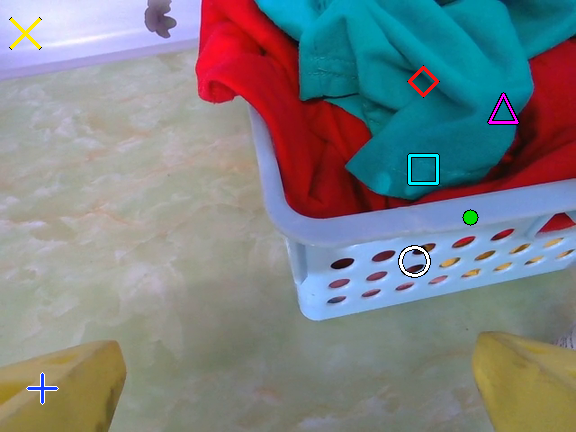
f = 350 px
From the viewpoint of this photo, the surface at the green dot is 9.5 centimeters away.
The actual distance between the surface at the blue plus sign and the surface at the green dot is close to 10.7 centimeters.
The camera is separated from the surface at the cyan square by 12.3 centimeters.
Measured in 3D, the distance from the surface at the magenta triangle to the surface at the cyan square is 3.2 centimeters.
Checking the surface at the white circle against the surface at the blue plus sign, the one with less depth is the surface at the blue plus sign.
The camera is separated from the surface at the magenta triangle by 11.6 centimeters.
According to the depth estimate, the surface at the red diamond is 12.9 centimeters from the camera.
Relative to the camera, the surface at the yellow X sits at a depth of 35.3 centimeters.
